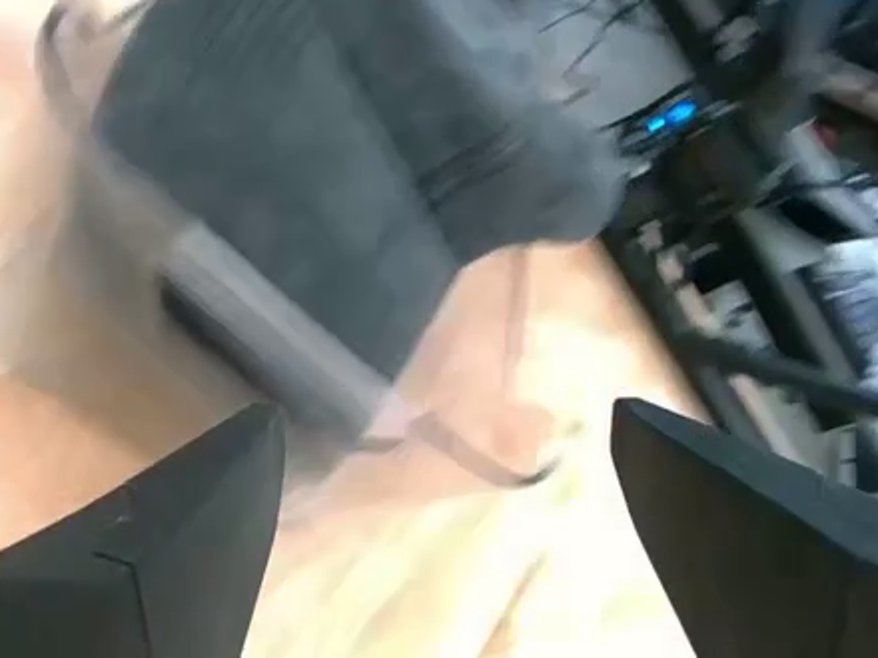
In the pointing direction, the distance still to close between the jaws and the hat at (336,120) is 3.8 in.
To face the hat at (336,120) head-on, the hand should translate 0.9 in to the left and 1.7 in up.
